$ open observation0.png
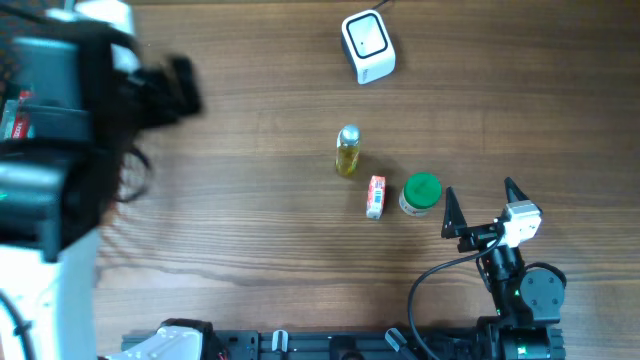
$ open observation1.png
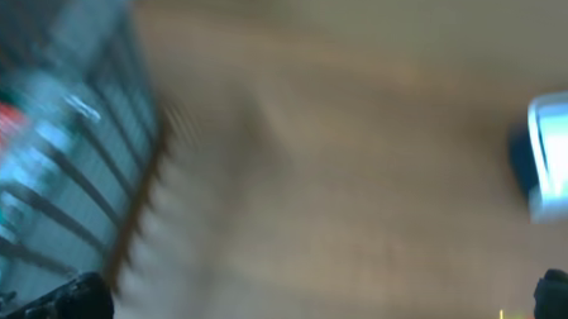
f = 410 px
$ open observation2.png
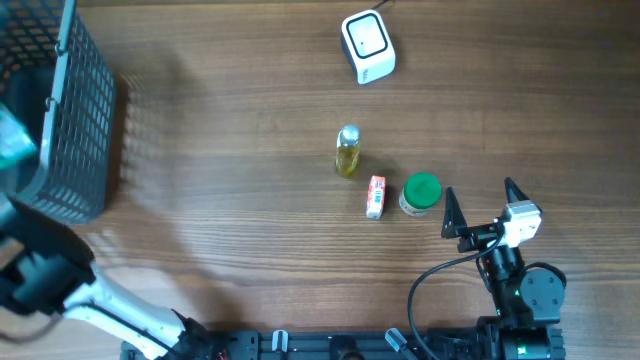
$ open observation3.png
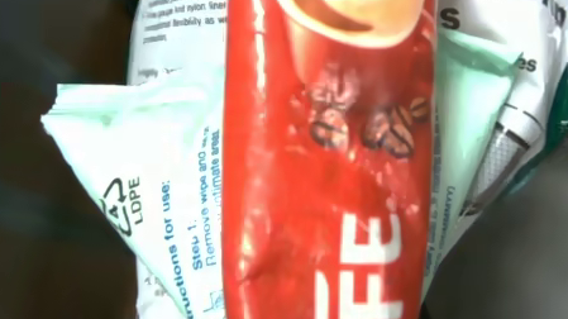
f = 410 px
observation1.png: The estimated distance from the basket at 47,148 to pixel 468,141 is 53 cm.
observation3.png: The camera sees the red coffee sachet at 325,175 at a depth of 6 cm.
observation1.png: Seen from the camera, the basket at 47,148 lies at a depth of 32 cm.
